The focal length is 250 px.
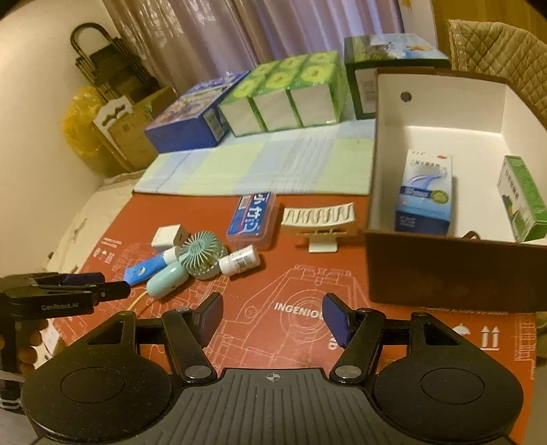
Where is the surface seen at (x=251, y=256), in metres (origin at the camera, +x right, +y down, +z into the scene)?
(-0.025, 0.023, 0.305)

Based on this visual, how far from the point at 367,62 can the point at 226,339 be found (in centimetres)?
47.6

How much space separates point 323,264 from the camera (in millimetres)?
293

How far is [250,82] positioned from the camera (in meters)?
0.525

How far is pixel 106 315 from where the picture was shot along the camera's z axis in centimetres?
35.6

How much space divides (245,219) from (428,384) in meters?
0.308

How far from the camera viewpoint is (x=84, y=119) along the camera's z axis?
45.01 inches

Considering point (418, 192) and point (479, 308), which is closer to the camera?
point (479, 308)

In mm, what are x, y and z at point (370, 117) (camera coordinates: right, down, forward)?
(191, -233, 438)

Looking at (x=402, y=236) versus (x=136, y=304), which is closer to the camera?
(x=402, y=236)

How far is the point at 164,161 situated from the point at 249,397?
0.684 meters

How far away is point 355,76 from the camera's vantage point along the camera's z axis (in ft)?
1.240

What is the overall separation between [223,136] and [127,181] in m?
1.080

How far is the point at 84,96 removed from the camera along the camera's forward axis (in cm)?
113.1

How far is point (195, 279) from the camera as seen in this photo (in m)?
0.342

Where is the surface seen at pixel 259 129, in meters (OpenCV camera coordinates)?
(-0.029, -0.235, 0.528)

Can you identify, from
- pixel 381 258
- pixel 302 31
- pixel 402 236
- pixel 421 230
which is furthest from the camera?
pixel 302 31

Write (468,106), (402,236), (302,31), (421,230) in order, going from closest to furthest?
(402,236) < (421,230) < (468,106) < (302,31)

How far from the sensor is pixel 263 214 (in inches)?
13.13

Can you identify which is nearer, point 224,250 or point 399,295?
point 399,295

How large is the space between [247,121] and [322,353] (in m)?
0.476

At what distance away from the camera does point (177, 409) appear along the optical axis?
0.141 ft

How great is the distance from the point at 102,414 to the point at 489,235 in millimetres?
356
